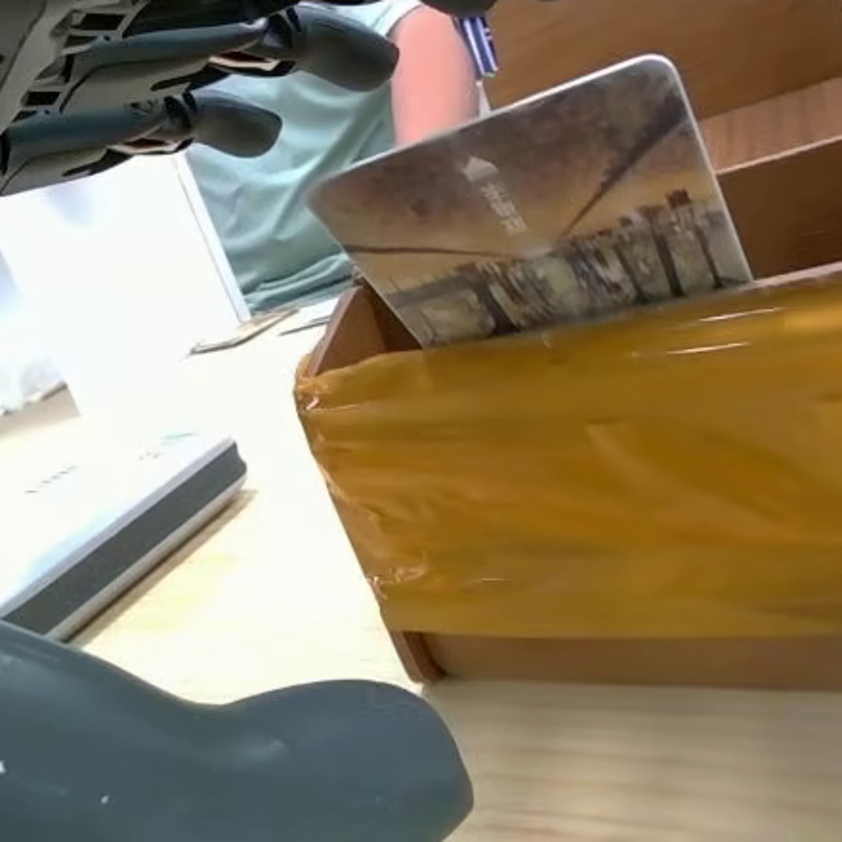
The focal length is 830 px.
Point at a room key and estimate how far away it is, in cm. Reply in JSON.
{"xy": [531, 199], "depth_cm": 11.0}
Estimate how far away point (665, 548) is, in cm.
13.0
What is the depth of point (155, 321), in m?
0.63
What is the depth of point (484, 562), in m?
0.15
